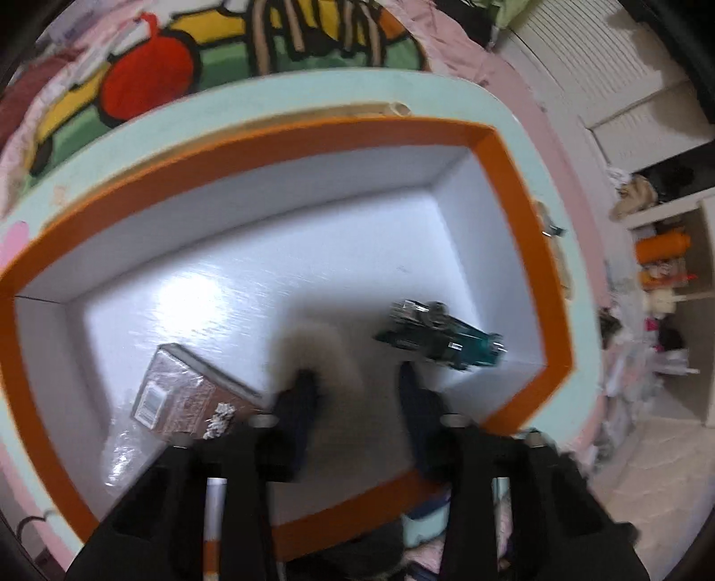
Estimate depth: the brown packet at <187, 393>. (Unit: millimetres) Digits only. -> 101
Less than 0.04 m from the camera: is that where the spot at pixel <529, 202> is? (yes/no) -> no
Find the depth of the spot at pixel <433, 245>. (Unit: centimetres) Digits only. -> 15.9
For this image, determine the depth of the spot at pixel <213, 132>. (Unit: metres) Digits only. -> 0.128
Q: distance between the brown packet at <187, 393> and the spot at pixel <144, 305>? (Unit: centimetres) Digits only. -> 5.1
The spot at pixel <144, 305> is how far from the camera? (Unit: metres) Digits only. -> 0.110
